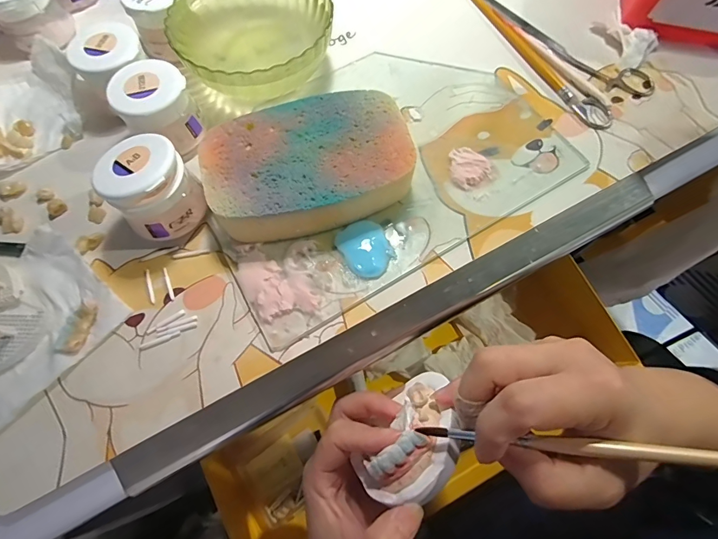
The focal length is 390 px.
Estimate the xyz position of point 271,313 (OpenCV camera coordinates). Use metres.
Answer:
(-0.055, 0.027, 0.241)

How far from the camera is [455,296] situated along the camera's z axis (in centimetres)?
26.2

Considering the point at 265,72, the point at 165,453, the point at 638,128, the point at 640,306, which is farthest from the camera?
the point at 640,306

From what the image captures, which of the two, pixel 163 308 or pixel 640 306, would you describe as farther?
pixel 640 306

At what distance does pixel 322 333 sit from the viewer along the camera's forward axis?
241 mm

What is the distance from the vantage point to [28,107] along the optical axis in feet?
1.022

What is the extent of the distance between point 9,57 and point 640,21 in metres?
0.564

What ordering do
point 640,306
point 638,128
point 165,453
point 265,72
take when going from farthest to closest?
1. point 640,306
2. point 638,128
3. point 265,72
4. point 165,453

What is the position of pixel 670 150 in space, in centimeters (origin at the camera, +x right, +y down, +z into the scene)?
(23.3, -9.0, 29.2)

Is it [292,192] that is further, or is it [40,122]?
[40,122]

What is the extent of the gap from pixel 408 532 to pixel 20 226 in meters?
0.322

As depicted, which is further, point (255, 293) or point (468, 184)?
point (468, 184)

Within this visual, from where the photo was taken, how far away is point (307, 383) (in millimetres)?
252

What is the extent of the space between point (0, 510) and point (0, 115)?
29.2 cm

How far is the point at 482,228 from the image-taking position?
266 mm

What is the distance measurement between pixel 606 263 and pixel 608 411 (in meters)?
0.431

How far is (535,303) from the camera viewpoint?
17.44 inches

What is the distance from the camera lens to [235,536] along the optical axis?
332 millimetres

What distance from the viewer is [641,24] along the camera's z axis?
0.325m

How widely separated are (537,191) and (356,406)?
0.636 ft

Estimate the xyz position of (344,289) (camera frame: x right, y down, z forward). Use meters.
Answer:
(-0.009, 0.012, 0.249)

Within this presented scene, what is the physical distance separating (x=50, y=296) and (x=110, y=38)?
0.187 meters

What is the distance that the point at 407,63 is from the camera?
0.323 m
